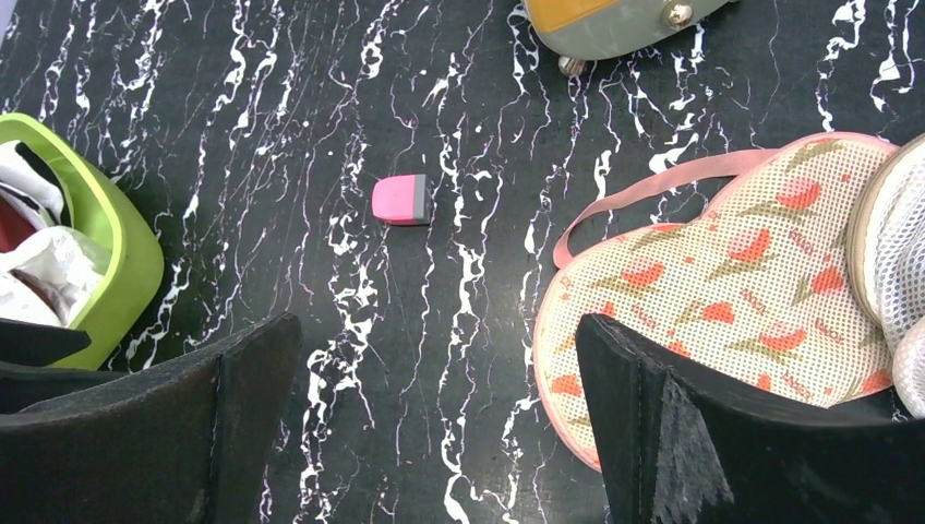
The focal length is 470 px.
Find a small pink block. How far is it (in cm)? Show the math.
Location: (399, 191)
Edges: (372, 200), (430, 200)
Size in pixels = 430 - 372 = 58 px
Real size ~ 5.6 cm
Depth = focal length * real size / size in pixels = 470 * 5.6 / 58 = 45.4 cm
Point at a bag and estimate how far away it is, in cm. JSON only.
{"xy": [723, 284], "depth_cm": 33.3}
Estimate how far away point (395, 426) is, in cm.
41.1
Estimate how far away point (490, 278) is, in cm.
41.9
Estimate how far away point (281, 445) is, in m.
0.431
